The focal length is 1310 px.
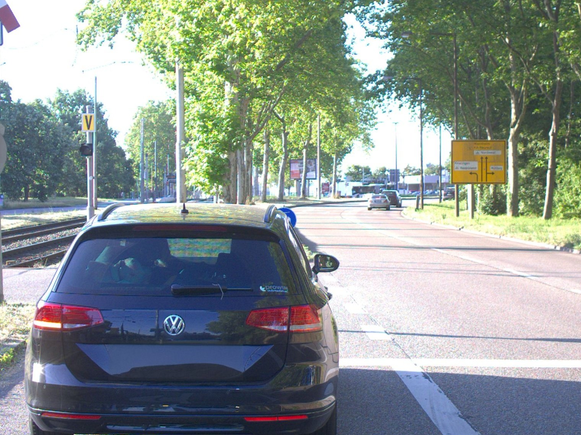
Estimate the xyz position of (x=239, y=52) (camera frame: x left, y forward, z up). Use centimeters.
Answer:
(163, 4181, 524)

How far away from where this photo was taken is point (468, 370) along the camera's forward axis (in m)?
11.5

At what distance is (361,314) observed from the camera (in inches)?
647

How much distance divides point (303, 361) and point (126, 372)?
908 mm

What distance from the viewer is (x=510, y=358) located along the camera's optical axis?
1231cm

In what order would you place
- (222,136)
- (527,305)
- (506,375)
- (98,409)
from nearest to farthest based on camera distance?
(98,409), (506,375), (527,305), (222,136)

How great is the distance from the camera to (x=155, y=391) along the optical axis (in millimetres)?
6675

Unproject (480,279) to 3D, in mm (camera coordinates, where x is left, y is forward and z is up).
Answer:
(-3442, 23794, -1121)

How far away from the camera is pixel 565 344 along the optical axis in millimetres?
13498

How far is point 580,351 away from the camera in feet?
42.6

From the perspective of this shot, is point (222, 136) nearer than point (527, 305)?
No

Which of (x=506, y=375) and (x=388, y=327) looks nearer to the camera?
(x=506, y=375)

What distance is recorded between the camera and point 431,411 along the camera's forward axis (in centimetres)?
929

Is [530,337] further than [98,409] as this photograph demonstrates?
Yes

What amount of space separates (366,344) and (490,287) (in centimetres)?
885

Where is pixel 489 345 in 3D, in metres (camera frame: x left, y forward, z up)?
(-2.02, 13.36, -1.29)

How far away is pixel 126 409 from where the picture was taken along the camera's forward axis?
6.60 m

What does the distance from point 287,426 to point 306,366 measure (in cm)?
32

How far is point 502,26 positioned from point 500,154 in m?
6.97

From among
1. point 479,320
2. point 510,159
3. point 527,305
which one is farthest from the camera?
point 510,159

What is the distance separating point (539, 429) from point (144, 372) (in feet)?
10.3

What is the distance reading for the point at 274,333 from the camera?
6792mm

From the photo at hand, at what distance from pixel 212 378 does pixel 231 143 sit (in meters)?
34.0
